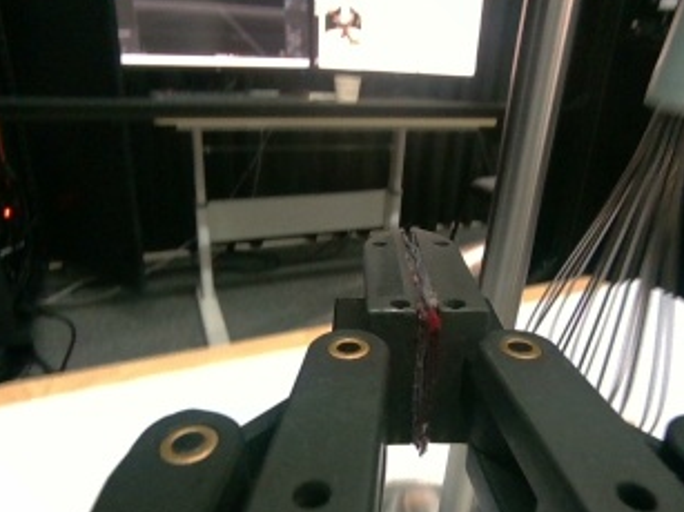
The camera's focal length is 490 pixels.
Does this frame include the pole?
yes
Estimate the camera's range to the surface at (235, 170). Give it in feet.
6.2
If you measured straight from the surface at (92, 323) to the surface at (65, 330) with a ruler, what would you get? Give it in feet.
0.3
